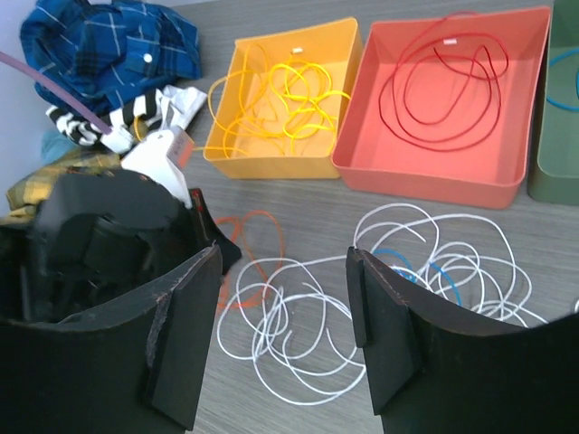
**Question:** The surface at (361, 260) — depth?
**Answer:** 129 millimetres

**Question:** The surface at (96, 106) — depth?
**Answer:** 562 millimetres

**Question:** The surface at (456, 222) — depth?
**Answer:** 367 millimetres

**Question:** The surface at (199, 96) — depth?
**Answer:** 577 millimetres

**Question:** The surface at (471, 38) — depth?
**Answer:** 398 millimetres

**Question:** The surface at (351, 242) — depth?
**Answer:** 404 millimetres

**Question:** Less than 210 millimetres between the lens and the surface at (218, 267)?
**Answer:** Yes

